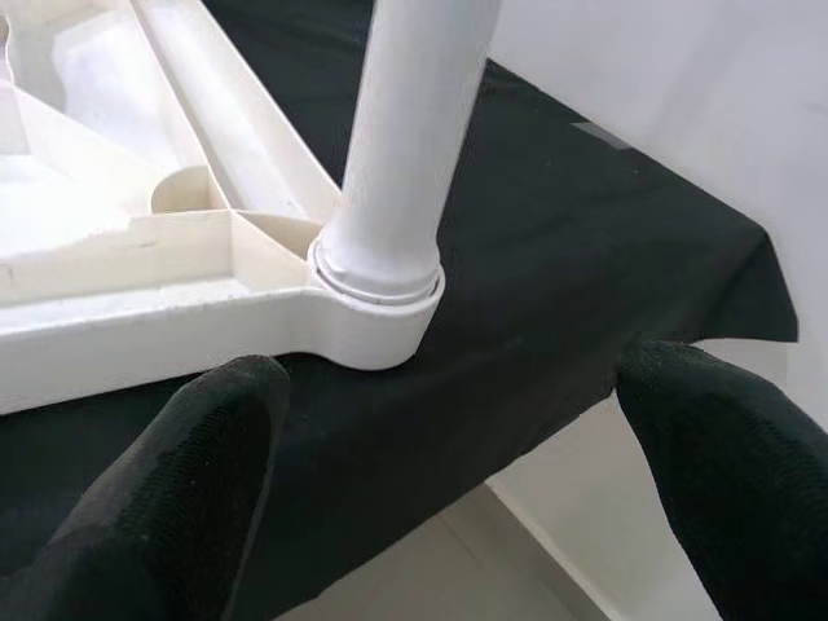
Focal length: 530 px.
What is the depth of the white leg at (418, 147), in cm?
18.8
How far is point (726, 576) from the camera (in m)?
0.072
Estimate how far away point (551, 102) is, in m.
0.616
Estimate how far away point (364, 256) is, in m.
0.206
